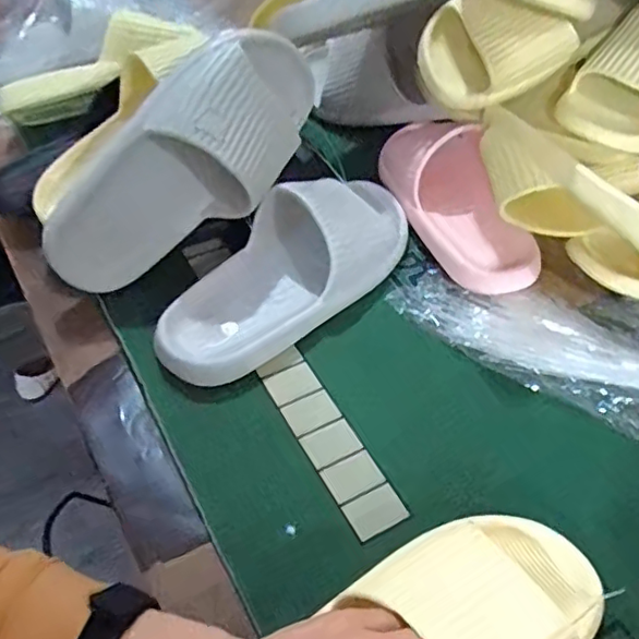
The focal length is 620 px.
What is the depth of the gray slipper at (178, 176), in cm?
50.8
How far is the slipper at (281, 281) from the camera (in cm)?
52.6
